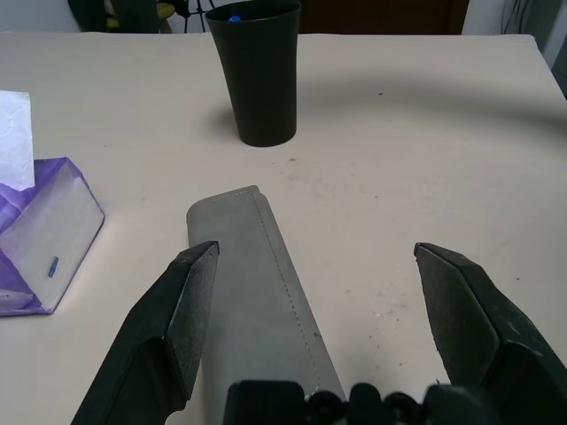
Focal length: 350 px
Find the depth of pixel column 532, row 301. In meters, please. Number only.

0.189

Could you work out the distance between pixel column 236, row 92 and pixel column 143, row 63, in meters? Number only.

0.366

In three-dimensional space, how far apart are pixel column 214, row 407 and pixel column 364, row 348, in meters? Number only.

0.080

How much distance separates the camera from pixel column 364, row 348, in meters? Number only.

0.178

